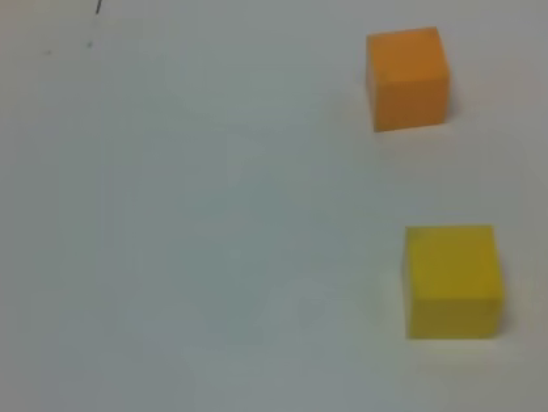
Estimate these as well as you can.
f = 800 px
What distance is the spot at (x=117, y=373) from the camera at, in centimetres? about 36.0 centimetres
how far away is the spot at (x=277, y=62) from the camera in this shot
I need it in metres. about 0.493 metres
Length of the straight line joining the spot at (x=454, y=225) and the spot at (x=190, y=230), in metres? about 0.134 metres
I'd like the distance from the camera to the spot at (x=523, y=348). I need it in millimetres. about 363 millimetres
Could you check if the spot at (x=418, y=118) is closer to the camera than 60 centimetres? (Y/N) Y
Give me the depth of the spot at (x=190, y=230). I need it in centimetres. about 41.2 centimetres
